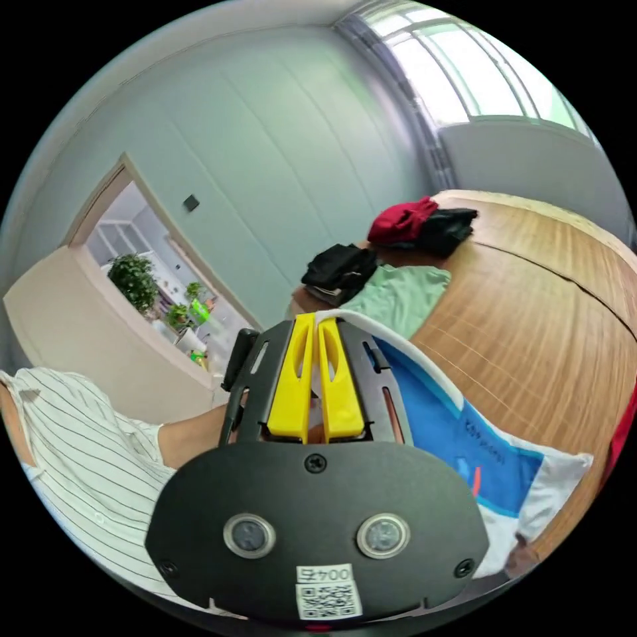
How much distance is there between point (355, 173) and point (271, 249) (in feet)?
3.712

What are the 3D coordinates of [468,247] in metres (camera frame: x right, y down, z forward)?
(0.691, -0.350, 0.649)

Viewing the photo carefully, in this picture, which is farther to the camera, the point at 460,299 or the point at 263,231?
the point at 263,231

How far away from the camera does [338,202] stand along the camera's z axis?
5.043ft

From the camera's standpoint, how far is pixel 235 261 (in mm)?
1425

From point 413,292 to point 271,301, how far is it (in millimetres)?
1343

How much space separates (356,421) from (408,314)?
0.612 metres

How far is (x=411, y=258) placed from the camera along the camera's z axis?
30.97 inches

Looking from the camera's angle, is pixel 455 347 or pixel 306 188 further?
pixel 306 188

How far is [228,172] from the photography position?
1.076 meters

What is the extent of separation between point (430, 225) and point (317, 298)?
644 millimetres

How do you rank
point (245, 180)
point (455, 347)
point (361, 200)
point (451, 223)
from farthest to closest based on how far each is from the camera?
1. point (361, 200)
2. point (245, 180)
3. point (451, 223)
4. point (455, 347)

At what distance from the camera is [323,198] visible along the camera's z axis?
57.78 inches

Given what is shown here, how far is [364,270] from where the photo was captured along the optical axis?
2.545ft

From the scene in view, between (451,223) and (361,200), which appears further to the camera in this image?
(361,200)

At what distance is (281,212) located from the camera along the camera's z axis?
139.2cm

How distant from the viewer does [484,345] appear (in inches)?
15.40

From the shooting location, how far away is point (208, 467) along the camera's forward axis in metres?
0.041

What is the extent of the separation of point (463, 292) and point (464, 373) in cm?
31.6

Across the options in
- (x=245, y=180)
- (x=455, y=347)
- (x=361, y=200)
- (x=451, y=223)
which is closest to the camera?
(x=455, y=347)

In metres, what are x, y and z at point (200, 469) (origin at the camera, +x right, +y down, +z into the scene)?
(-0.037, 0.045, 0.040)

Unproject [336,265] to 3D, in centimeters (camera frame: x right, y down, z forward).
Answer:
(7.9, -25.6, 79.2)

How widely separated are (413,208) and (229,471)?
1.098 meters
